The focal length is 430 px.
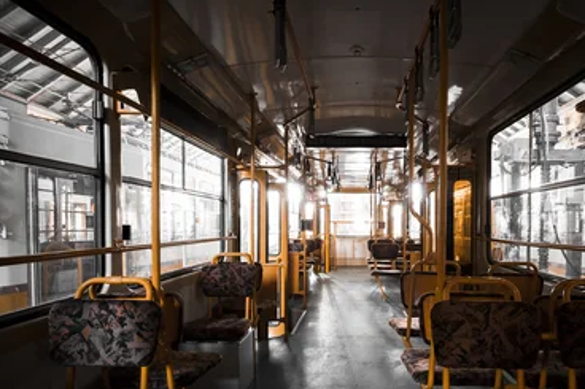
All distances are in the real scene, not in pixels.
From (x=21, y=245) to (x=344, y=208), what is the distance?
1235cm

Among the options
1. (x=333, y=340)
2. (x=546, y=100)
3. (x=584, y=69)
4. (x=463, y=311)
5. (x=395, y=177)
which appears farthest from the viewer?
(x=395, y=177)

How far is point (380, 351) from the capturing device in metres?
4.74

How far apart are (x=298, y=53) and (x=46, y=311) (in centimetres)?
247

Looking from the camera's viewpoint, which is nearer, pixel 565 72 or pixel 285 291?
pixel 565 72

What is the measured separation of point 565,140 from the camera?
384 centimetres

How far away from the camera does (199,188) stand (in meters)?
5.45

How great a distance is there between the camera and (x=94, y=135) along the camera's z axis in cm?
335

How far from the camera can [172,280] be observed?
404cm

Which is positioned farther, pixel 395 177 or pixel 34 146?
pixel 395 177

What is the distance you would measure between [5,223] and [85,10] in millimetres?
1919

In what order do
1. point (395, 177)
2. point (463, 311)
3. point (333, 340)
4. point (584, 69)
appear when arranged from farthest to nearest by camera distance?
1. point (395, 177)
2. point (333, 340)
3. point (584, 69)
4. point (463, 311)

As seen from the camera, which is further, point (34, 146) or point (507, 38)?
point (34, 146)

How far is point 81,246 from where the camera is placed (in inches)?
160

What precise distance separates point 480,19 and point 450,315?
6.94ft

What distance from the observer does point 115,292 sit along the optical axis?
10.8 ft

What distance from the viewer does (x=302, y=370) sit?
4.15m

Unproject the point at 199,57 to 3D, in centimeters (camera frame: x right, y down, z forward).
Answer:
(-76, -114, 394)

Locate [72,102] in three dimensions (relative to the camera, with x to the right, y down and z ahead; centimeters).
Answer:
(-192, -79, 425)

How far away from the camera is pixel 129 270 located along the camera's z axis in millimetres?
3936

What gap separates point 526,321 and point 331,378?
2.42 m

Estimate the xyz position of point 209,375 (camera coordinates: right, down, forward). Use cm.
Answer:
(-66, 146, 345)

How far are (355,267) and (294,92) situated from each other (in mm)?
10589
